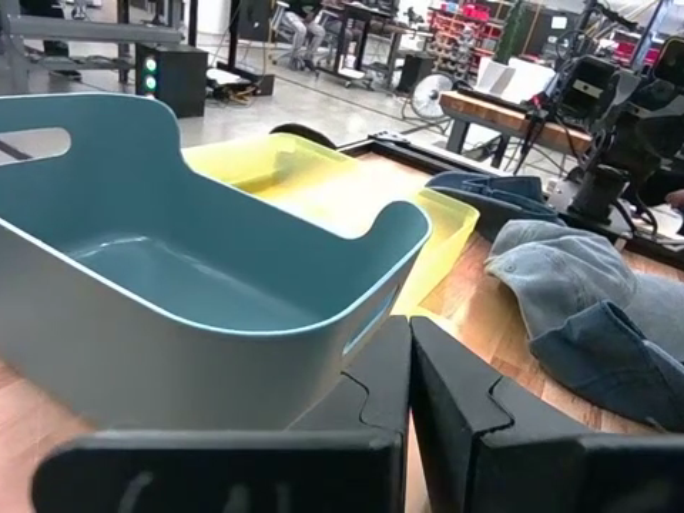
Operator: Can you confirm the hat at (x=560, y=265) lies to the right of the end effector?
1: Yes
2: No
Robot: 1
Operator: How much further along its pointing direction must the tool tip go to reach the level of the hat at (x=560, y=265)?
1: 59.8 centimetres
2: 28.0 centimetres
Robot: 2
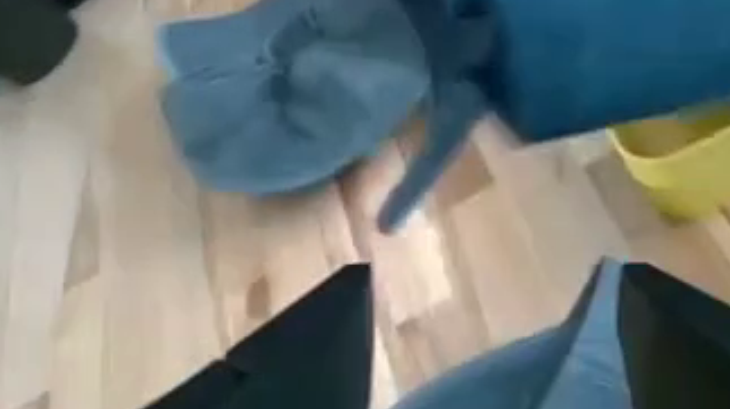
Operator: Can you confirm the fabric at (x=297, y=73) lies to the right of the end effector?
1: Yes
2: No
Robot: 2
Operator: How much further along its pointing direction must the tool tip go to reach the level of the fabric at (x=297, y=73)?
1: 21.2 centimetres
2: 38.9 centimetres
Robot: 2
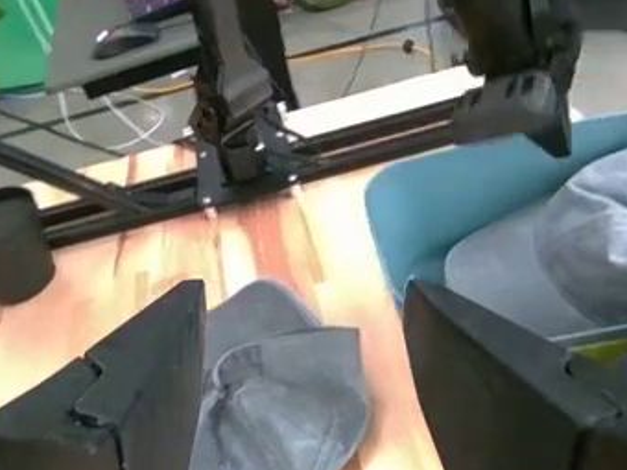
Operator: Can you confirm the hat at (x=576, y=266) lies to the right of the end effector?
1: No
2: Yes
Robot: 2
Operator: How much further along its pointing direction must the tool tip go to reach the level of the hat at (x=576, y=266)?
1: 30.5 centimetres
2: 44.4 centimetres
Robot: 1
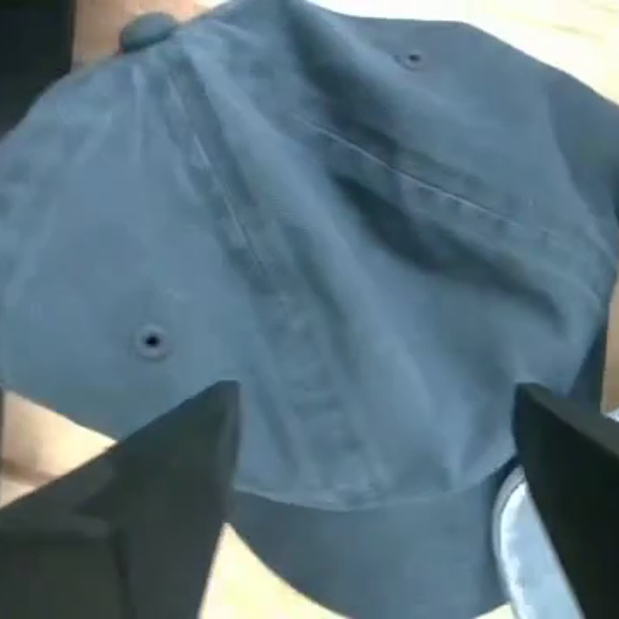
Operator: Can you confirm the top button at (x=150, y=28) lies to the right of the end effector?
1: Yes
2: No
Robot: 2
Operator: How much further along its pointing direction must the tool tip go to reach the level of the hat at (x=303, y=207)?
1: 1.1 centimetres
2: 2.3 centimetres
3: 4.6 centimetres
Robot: 3
